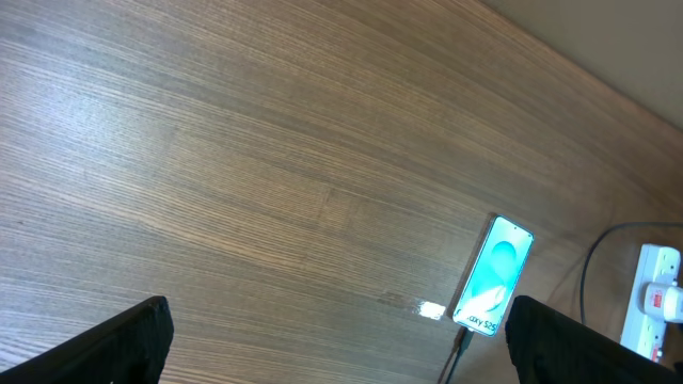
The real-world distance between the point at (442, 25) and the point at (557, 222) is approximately 12.2 in.
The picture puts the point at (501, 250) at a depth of 17.5 in.
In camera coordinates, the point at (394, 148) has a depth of 15.8 in.
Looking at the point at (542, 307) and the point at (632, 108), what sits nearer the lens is the point at (542, 307).
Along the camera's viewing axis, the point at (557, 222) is 18.9 in out.
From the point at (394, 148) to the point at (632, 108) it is 15.8 in.
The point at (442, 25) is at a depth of 16.4 in.
